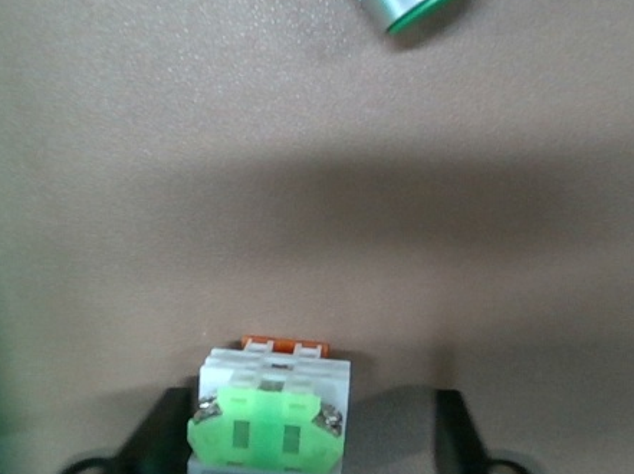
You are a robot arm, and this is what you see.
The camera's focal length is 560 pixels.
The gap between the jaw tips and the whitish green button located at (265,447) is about 4 centimeters.
